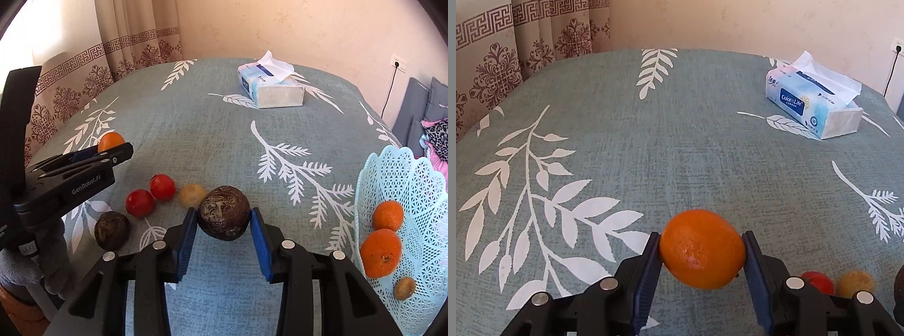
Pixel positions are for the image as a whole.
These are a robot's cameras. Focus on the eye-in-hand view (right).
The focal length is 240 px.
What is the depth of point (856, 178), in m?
0.22
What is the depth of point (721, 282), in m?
0.10
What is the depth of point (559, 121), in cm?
25.4
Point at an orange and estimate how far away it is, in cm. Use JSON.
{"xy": [701, 249], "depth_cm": 9.9}
